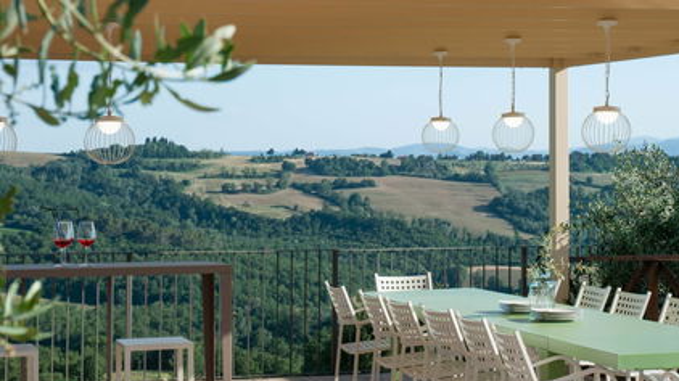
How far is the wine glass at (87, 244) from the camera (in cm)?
555.1
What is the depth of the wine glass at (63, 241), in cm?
543.0
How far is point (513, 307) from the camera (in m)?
6.668
